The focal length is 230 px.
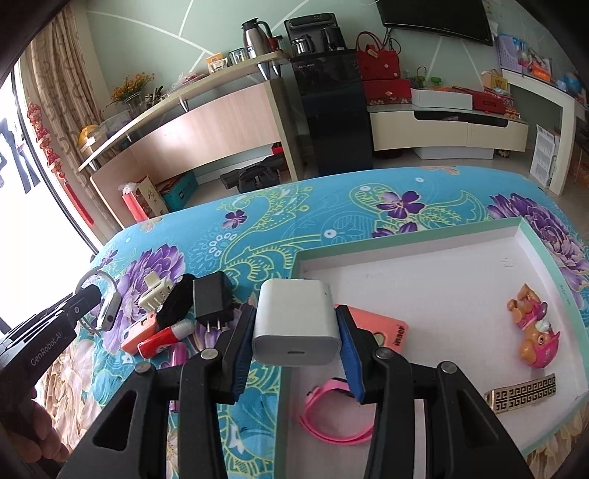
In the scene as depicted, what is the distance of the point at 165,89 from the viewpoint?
42.67 inches

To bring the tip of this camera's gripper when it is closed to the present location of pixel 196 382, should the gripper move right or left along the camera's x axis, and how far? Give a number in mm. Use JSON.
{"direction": "left", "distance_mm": 32}

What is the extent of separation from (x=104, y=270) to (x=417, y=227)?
59.3cm

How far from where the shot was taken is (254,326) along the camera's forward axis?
0.10 meters

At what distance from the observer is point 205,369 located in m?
0.07

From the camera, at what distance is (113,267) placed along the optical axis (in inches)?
14.62

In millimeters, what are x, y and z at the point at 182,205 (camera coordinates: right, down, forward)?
(-804, -345, 1476)

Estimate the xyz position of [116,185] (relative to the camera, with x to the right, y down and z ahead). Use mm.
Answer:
(-1193, -457, 1125)

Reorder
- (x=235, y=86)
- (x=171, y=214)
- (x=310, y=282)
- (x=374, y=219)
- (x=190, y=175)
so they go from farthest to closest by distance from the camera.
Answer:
1. (x=190, y=175)
2. (x=235, y=86)
3. (x=171, y=214)
4. (x=374, y=219)
5. (x=310, y=282)

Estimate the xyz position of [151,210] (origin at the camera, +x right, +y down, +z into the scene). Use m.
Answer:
(-0.918, -0.276, 1.234)

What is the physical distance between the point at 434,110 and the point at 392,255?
1240 millimetres

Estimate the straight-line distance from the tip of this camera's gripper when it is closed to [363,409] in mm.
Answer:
94

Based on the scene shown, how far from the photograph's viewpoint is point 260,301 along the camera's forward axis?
4.35 inches

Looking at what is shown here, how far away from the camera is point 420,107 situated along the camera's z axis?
0.93m

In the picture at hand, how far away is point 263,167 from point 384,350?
1.04 metres

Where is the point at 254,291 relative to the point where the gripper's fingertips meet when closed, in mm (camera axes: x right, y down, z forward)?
(-45, 6, 118)

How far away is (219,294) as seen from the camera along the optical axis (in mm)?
223

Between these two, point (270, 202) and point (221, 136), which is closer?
point (270, 202)

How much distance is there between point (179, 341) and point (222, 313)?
0.225ft

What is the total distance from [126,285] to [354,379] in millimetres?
399

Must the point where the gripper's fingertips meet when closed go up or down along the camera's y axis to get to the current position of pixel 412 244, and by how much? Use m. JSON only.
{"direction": "up", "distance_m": 0.045}

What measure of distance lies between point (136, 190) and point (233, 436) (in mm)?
1442

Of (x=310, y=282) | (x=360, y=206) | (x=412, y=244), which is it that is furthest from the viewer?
(x=360, y=206)

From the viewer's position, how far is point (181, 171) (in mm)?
1415

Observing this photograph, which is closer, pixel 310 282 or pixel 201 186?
pixel 310 282

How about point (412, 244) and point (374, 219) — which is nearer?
point (412, 244)

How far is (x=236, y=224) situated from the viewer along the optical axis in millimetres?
333
